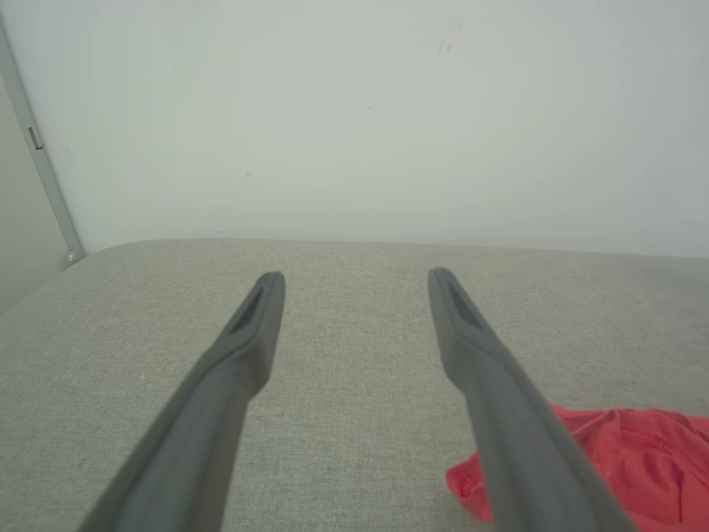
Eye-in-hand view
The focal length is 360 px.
What's the distance from my viewpoint to point (312,178) (cm)? Format: JSON
Answer: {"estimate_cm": 63.0}
which is deeper point (199,312) or the garment at (664,462)
Format: JSON
Answer: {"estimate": "point (199,312)"}
What's the camera's distance to point (67,343) (cm)? Format: JSON
Answer: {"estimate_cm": 32.0}
Judging from the image, how far is the garment at (664,462) from point (199,312) (cm)? Format: JSON
Answer: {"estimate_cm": 35.3}
Range to point (424,194) (cm)? Format: JSON
Answer: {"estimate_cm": 63.4}
Tell me how far into the scene point (283,383) sits, measured from the camera. Answer in cm. Format: JSON
Answer: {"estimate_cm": 27.6}
Now find how far point (632,99) is from point (67,343). Answer in cm. Format: JSON
Answer: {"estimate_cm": 79.9}
